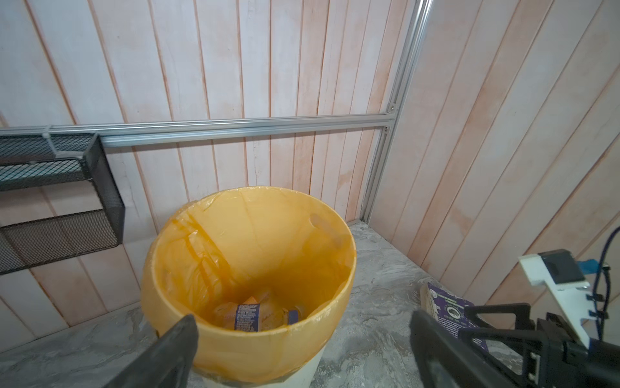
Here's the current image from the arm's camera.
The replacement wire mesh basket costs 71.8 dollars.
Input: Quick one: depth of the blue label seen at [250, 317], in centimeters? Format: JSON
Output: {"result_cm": 43.2}
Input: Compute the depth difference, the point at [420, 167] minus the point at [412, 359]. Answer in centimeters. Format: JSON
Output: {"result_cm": 22.3}
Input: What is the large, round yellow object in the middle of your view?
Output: It is a bin lined with a yellow plastic bag.
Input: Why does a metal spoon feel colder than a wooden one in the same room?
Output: Metal conducts heat away from your hand faster than wood does.
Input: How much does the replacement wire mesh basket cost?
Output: 71.8 dollars
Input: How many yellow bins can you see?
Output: There is one yellow bin.
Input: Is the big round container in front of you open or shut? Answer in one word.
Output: Open
